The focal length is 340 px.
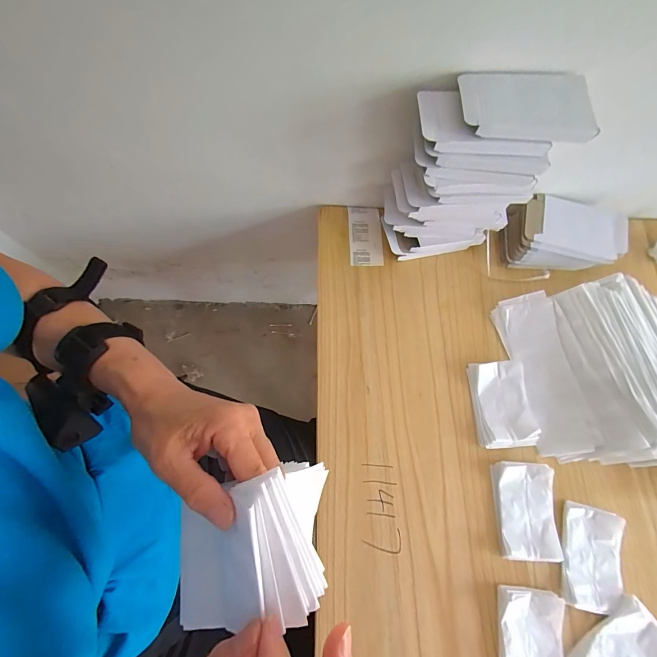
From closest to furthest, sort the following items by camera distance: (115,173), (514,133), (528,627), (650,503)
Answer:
(514,133) → (528,627) → (650,503) → (115,173)

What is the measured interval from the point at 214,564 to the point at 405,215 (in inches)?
19.56

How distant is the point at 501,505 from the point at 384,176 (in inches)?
21.30

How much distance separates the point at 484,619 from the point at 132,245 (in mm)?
907

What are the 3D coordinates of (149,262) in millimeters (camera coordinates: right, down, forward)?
(-431, -159, 824)

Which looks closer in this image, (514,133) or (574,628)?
(514,133)

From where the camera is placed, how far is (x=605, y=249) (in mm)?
582

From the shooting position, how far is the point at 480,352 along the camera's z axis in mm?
575

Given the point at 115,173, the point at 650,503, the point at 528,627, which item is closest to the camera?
the point at 528,627

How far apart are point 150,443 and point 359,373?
36.8 centimetres

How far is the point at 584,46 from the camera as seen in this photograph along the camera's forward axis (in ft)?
1.476

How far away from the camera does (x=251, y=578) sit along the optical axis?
0.691 feet

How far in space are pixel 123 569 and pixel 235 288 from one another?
0.728 meters

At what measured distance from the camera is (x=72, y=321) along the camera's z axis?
28.6 centimetres

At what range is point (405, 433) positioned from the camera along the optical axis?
20.92 inches

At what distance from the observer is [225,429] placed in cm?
22.4

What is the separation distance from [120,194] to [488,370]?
0.720 metres

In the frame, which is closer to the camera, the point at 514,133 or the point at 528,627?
the point at 514,133

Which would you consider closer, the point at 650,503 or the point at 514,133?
the point at 514,133

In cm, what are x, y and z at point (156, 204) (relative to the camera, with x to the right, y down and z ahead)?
(-32.7, -23.5, 64.9)

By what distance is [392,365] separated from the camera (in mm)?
562

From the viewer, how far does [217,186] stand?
2.001 feet

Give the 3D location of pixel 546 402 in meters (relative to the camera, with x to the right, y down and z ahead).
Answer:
(0.341, 0.116, 0.536)
